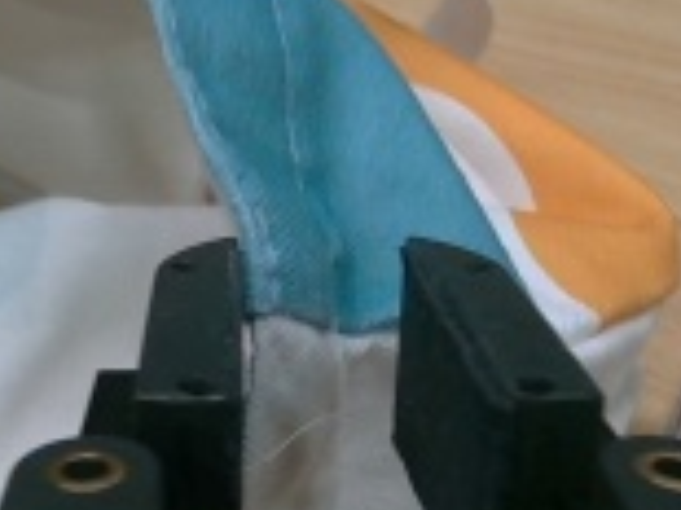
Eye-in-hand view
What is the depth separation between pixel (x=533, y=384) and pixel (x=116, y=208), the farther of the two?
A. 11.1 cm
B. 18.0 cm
A
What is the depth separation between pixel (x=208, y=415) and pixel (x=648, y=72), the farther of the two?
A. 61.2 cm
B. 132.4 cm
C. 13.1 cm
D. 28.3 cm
D
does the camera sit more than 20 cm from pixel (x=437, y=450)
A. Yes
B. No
B
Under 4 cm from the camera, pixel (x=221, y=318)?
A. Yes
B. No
B
